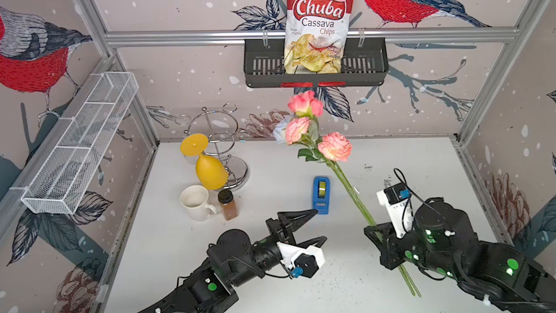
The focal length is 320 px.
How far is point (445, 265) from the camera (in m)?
0.508
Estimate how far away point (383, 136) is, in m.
1.287
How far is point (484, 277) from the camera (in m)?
0.453
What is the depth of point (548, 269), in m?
0.862
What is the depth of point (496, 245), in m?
0.488
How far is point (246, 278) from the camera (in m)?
0.595
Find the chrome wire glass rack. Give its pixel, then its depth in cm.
(219, 123), 122.5 cm
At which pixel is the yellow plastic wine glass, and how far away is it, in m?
(210, 173), 0.921 m
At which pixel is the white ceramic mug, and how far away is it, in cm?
(194, 198), 99.1 cm
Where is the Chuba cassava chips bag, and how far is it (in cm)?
(316, 31), 86.3 cm
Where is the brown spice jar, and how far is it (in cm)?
(225, 197), 94.8 cm
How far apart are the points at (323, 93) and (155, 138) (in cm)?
66.6
